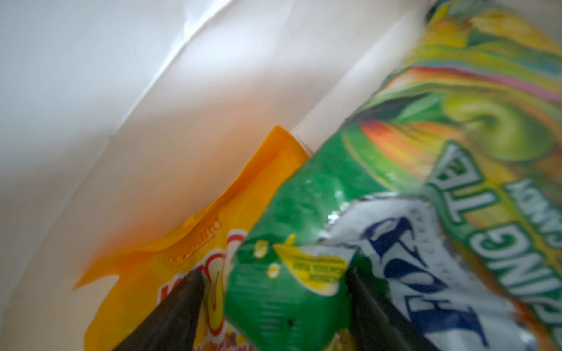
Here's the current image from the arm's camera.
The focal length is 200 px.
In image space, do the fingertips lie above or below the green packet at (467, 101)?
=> below
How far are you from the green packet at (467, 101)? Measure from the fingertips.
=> approx. 10 centimetres
